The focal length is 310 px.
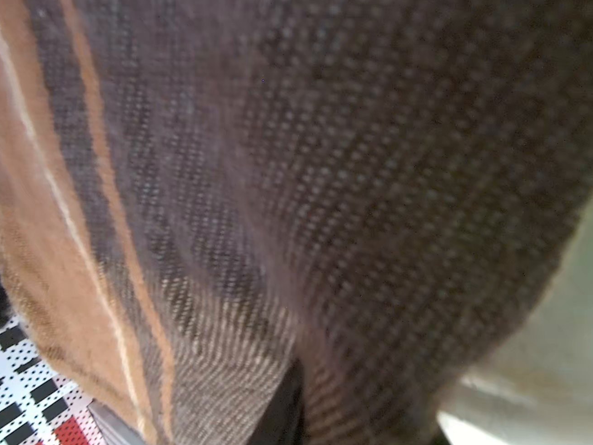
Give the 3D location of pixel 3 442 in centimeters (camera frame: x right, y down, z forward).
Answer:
(-33.0, 23.5, 40.5)

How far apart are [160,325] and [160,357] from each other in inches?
0.73

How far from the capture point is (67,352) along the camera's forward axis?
215mm

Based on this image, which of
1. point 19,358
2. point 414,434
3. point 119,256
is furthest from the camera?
point 19,358

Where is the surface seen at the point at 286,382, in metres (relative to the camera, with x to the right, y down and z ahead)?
(-0.002, 0.040, 0.084)

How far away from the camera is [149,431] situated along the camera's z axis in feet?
0.560

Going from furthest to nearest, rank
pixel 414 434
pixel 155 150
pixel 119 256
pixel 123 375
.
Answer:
pixel 123 375 → pixel 119 256 → pixel 155 150 → pixel 414 434

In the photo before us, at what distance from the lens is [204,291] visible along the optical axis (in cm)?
10.0

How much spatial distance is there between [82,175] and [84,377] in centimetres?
16.2

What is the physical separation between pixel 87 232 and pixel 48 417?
0.440m

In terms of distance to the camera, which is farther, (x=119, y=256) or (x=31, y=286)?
(x=31, y=286)

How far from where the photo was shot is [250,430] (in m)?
0.110

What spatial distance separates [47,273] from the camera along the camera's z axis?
0.586 ft

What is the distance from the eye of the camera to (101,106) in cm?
8.8

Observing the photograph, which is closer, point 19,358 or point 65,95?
point 65,95

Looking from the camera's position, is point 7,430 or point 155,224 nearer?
point 155,224

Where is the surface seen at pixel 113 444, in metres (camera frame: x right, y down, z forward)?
(-0.251, 0.289, 0.473)

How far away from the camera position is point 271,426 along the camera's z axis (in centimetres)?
7.0

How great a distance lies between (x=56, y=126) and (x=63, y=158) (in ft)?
0.034

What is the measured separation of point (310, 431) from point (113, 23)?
9.5 centimetres

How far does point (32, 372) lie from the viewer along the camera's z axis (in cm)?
41.3

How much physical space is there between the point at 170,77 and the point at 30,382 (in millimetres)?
490

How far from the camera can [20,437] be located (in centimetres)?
41.5
